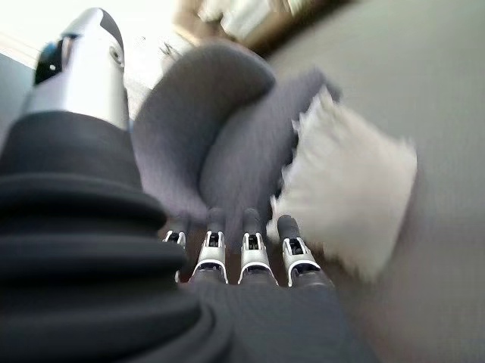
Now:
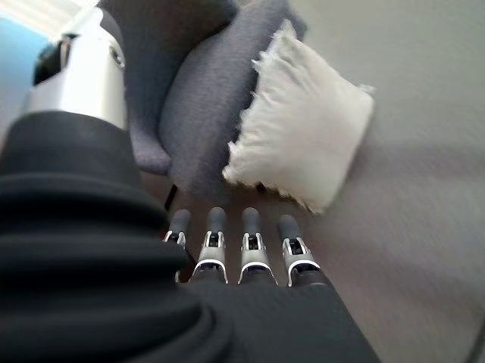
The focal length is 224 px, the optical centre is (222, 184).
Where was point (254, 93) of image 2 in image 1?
[295, 151]
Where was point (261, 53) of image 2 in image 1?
[300, 114]
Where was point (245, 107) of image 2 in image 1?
[286, 164]
